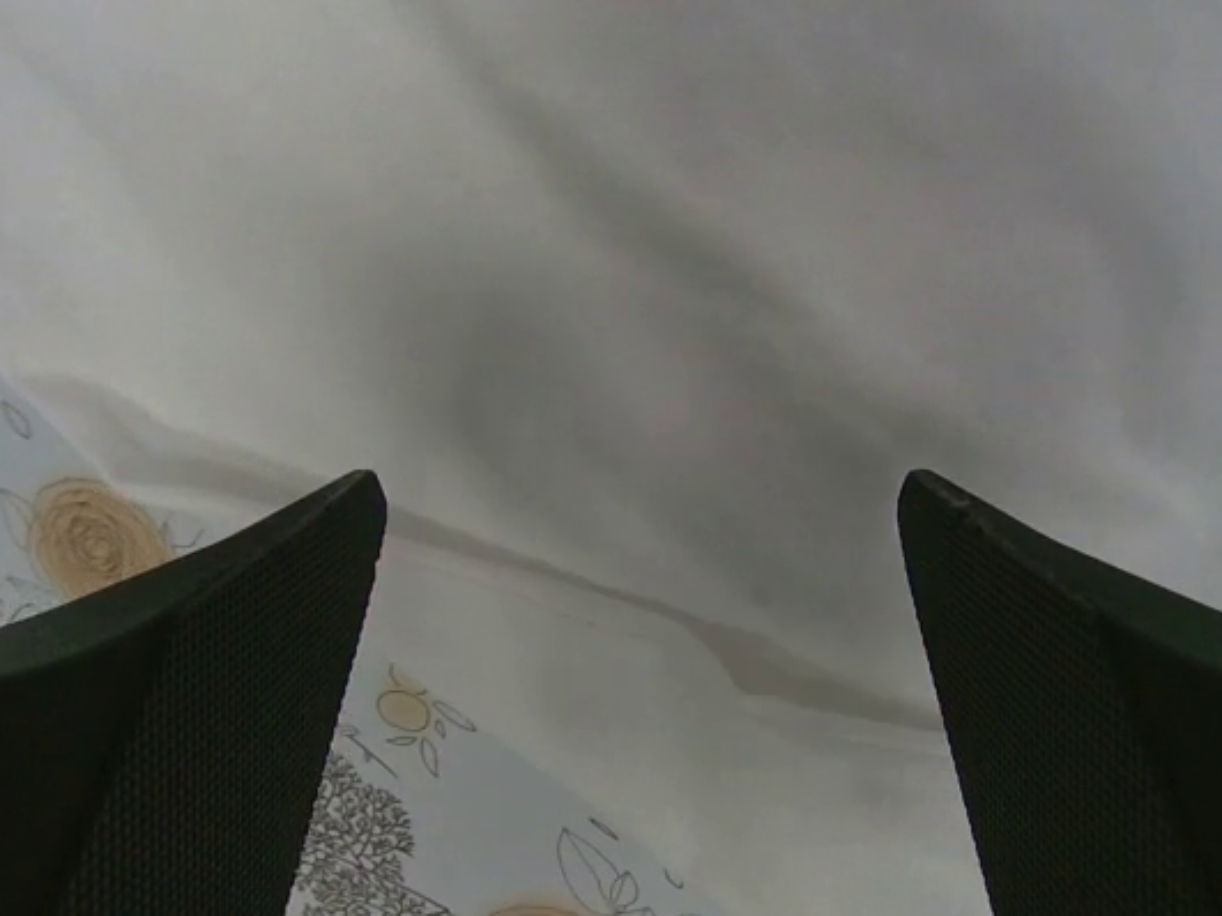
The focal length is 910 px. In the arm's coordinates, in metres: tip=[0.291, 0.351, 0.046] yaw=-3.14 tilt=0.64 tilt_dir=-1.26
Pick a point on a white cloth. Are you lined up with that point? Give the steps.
White cloth: at (638, 185)
Going straight down, the gripper lands at: (665, 447)
Gap right in the image ≈ -0.004 m
Gap up in the image ≈ 0.048 m
Image right, in the arm's axes = (cos(yaw), sin(yaw)) = (cos(-3.14), sin(-3.14)) = (-1.000, -0.002)
Image up, in the arm's axes = (-sin(yaw), cos(yaw)) = (0.002, -1.000)
Move = gap right × image right + gap up × image up = -0.004 × (-1.000, -0.002) + 0.048 × (0.002, -1.000) = (0.004, -0.048) m
Target = tip + move = (0.291, 0.351) + (0.004, -0.048) = (0.295, 0.303) m
Distance to move = √(0.004² + (-0.048)²) = 0.048 m
Lined up (within 0.02 m)? 0.048 ≥ 0.02, so no
